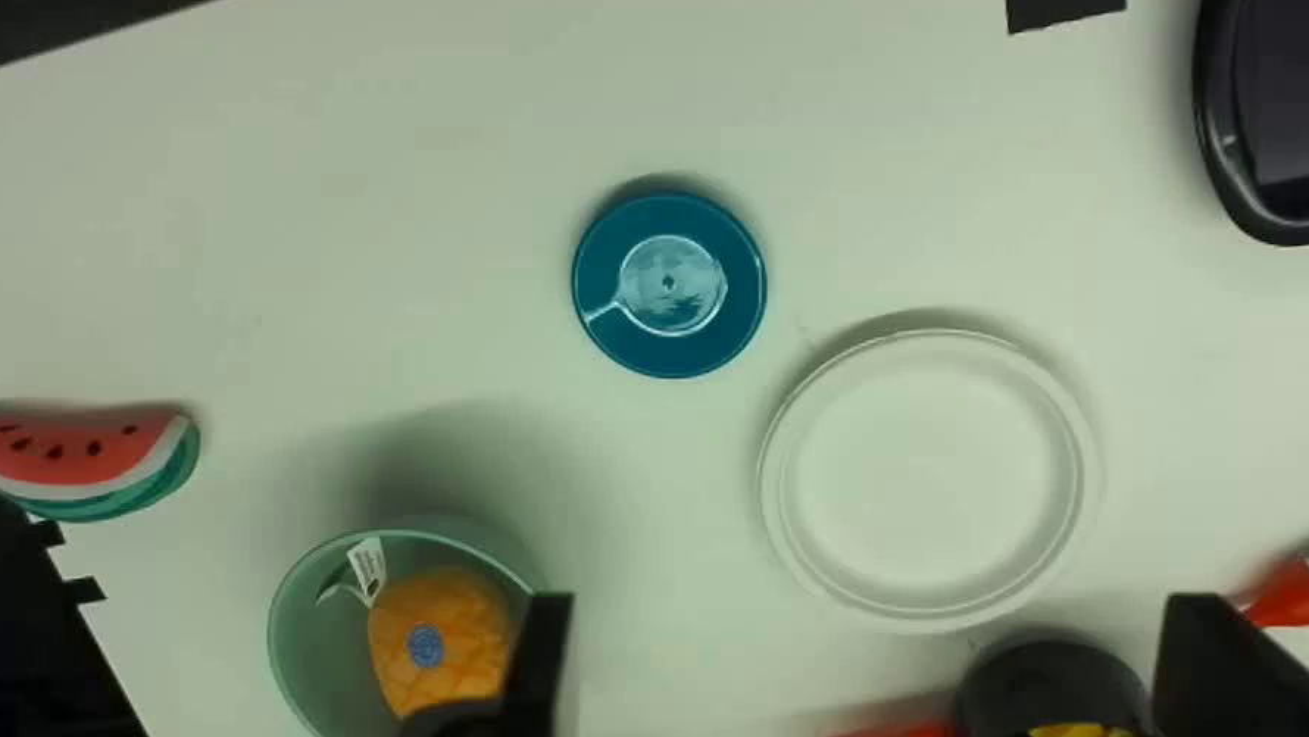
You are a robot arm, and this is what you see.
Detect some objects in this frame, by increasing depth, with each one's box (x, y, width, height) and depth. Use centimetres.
- blue saucer: [571, 191, 194, 189]; 54.2 cm
- orange plush toy: [368, 568, 145, 150]; 57.0 cm
- white plate: [757, 330, 342, 303]; 57.8 cm

